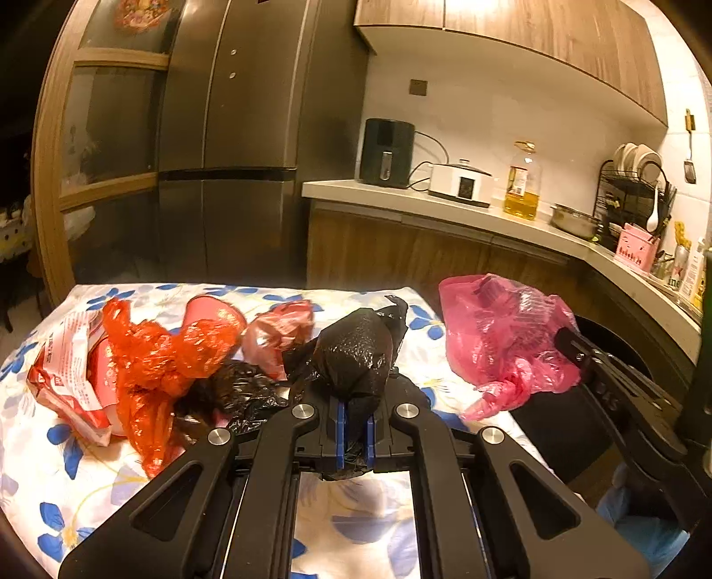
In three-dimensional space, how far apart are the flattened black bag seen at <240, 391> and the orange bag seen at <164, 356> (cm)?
Somewhere around 7 centimetres.

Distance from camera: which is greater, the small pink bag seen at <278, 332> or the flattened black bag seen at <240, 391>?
the small pink bag

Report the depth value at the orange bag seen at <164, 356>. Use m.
Depth: 0.15 metres.

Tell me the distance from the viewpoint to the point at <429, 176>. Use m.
The depth is 1.13 metres.

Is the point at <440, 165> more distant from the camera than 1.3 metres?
Nope.

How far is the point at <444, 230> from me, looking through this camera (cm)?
It's 80 centimetres away.

